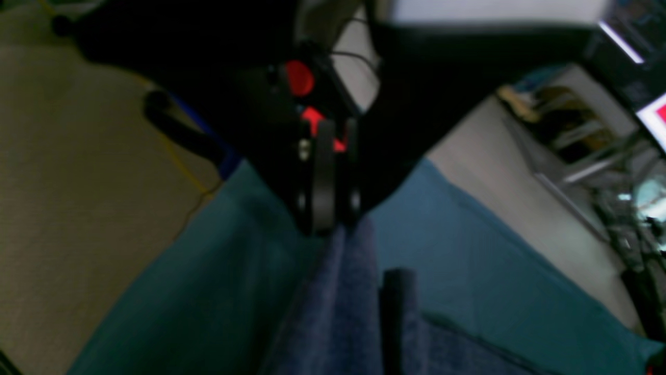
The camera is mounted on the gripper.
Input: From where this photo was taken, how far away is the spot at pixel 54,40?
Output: Maybe 0.97m.
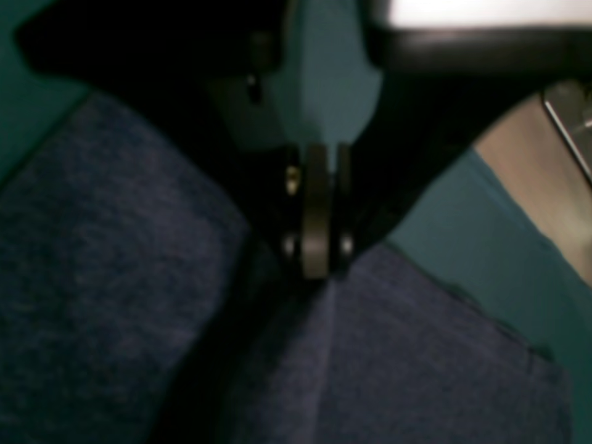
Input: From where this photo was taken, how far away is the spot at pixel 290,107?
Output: Maybe 0.18m.
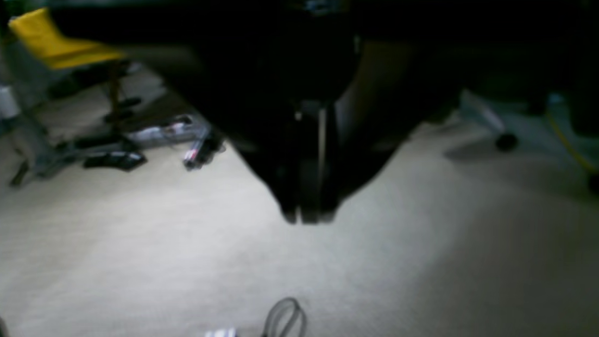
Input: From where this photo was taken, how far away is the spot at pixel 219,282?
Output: Maybe 0.79m.
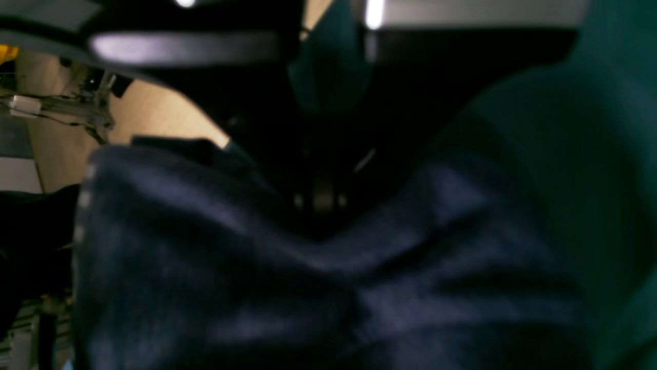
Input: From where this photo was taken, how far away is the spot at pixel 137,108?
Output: Maybe 1.57m.
